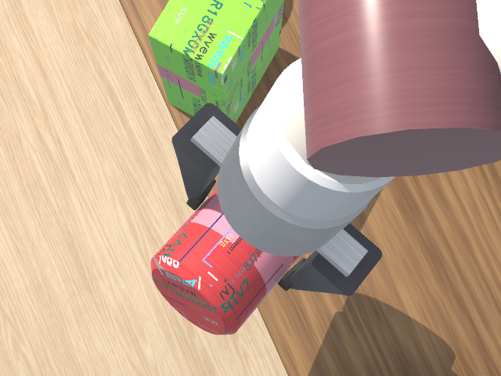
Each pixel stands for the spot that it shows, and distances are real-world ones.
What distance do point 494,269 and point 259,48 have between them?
0.923 ft

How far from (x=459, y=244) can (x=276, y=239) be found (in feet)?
1.13

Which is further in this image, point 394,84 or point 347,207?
point 347,207

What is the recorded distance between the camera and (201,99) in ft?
2.42

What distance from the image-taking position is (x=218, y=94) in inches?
27.25

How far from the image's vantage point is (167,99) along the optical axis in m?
0.80

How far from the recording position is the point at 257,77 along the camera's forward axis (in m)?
0.79

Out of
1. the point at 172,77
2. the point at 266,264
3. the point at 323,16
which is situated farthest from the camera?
the point at 172,77

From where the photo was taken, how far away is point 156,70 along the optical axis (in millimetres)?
817

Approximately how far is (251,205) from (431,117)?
168mm

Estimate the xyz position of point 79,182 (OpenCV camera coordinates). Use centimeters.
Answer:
(-31.0, -0.9, 163.4)

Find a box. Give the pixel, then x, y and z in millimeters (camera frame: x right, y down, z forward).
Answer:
(215, 51), at (-25, -97, 640)

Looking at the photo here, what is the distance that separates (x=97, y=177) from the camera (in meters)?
1.64

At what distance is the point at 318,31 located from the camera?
1.143 feet

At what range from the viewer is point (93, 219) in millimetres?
1621

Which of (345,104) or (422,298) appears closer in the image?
(345,104)

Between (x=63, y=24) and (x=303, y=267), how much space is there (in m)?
1.25

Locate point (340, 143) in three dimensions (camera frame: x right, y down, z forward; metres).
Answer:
(0.034, -0.016, 0.336)
